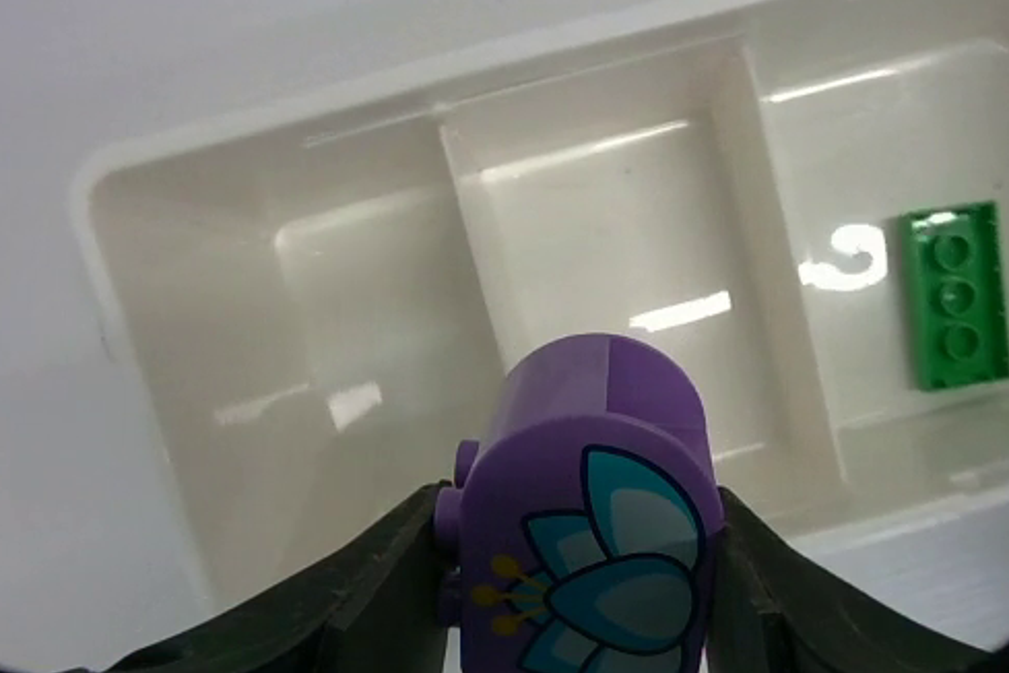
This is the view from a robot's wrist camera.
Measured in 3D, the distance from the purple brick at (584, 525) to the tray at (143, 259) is 6.4 inches.
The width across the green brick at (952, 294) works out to 1.3 inches.
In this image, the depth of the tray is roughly 8.4 inches.
